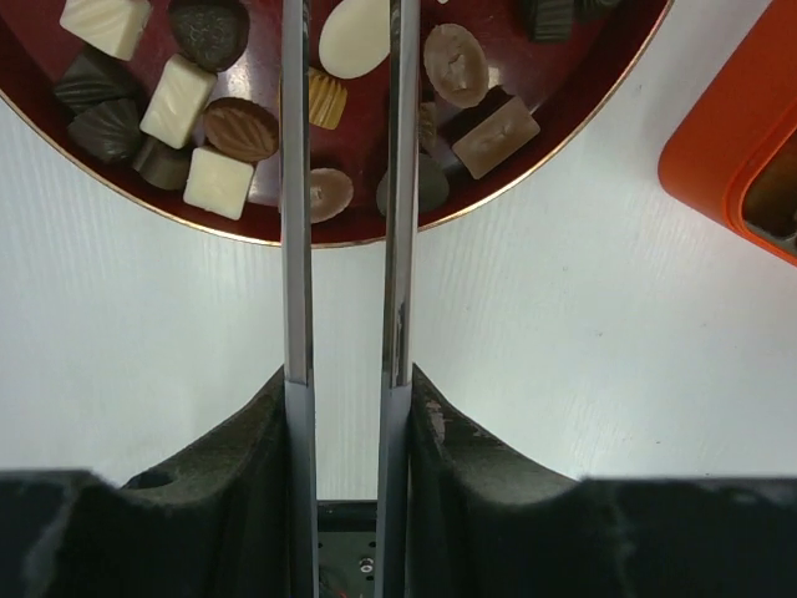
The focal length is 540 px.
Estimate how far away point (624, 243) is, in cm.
29.4
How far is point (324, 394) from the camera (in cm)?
33.4
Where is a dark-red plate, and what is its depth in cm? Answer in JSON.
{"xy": [563, 75], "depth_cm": 24.1}
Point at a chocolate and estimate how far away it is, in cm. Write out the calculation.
Location: (240, 125)
Edges: (240, 99), (240, 160)
Span in pixels = 160 - 99 = 61 px
Physical span ≈ 2.6 cm
Depth = focal length * physical span / span in pixels = 540 * 2.6 / 61 = 23.0 cm
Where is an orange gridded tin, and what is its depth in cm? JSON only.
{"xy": [768, 152], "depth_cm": 21.2}
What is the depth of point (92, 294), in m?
0.292
